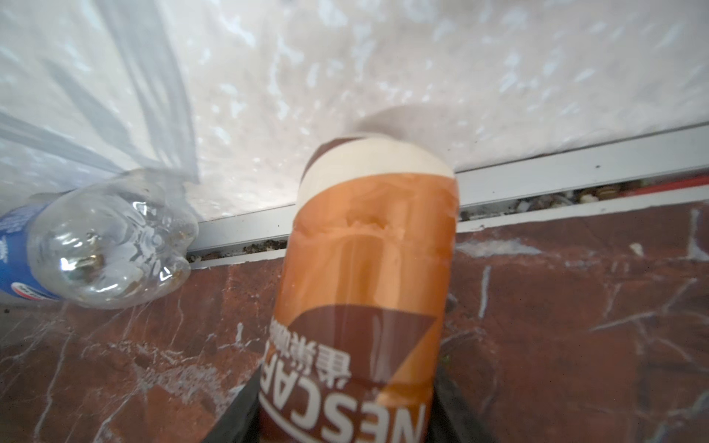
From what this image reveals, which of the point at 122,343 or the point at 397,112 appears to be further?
the point at 122,343

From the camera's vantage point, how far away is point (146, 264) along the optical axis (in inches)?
4.76

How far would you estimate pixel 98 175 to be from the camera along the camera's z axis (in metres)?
0.15

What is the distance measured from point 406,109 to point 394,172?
0.06m

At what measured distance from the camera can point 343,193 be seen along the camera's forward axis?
67mm

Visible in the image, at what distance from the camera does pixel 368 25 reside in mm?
85

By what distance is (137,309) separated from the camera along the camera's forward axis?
0.516ft

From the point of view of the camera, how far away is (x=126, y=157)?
13.5 cm

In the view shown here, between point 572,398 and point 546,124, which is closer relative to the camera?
point 572,398

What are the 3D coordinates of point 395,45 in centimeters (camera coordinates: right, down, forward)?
(1.8, -6.0, 9.0)

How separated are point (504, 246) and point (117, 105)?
18.1cm

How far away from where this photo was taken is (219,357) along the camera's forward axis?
13.1 centimetres

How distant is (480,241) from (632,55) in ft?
0.28

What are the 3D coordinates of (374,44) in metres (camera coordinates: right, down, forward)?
(0.011, -0.060, 0.090)

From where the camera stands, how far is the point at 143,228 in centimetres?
11.8

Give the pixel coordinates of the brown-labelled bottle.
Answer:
(368, 287)

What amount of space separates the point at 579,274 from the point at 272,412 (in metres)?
0.12

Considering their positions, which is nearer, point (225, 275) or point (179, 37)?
point (179, 37)
